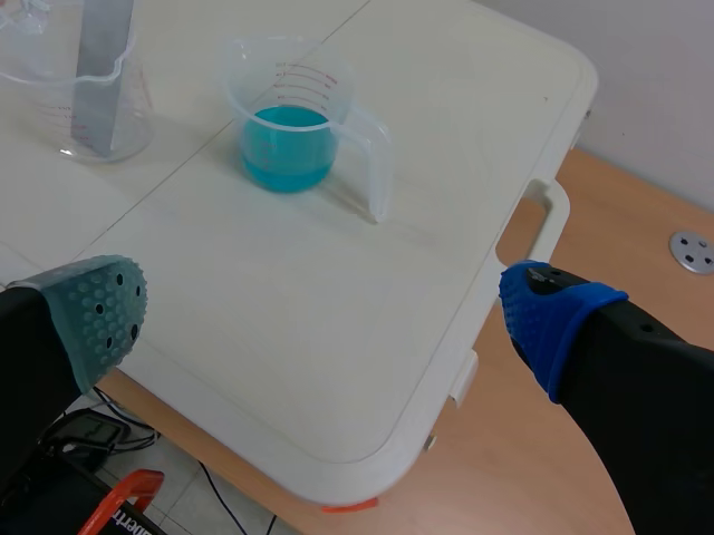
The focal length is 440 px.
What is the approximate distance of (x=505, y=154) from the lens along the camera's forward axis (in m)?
0.415

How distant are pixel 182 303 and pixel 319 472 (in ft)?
0.478

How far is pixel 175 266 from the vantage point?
31.6cm

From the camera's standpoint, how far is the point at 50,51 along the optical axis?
0.327 meters

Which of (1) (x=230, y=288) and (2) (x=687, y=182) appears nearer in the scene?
(1) (x=230, y=288)

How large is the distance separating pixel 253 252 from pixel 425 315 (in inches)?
5.40

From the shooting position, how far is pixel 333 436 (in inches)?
10.74

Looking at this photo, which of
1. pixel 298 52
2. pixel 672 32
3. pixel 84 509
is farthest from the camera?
pixel 672 32

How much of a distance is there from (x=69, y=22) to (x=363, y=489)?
1.280 feet

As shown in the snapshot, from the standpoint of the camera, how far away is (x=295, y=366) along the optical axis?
29.2 cm

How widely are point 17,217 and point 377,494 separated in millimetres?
321

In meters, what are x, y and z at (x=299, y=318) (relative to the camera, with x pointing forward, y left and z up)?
(0.309, 0.045, -0.038)

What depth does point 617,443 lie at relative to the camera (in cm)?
7.7

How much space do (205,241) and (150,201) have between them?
0.194 feet

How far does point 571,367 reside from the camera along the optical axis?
0.300 feet

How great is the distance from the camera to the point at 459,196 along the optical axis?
1.256ft

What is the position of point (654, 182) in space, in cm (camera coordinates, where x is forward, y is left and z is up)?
(74.4, -50.2, 14.2)

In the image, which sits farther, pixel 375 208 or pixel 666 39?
pixel 666 39

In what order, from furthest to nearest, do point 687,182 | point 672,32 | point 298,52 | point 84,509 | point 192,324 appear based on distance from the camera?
point 687,182, point 672,32, point 84,509, point 298,52, point 192,324

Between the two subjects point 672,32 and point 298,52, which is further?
point 672,32

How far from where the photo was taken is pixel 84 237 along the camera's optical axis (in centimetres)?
31.8

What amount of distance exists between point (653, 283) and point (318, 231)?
0.574 m

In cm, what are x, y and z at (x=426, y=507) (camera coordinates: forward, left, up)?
(46.3, -6.8, -26.0)
